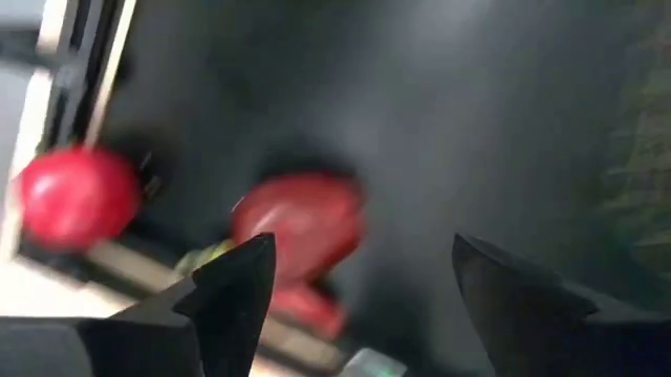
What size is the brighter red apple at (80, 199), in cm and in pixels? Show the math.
True span ~ 6.7 cm
Edge pixels: (73, 149), (87, 246)
Span in the image = sqrt((87 - 73)**2 + (246 - 149)**2) = 98 px
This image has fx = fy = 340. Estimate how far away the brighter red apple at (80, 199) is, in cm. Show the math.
Depth = focal length * true span / span in the image = 340 * 6.7 / 98 = 23.2 cm
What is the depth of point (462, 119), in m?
0.226
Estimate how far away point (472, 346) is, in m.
0.315
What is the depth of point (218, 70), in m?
0.227
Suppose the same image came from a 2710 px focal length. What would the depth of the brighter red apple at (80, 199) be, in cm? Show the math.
Depth = focal length * true span / span in the image = 2710 * 6.7 / 98 = 185.3 cm
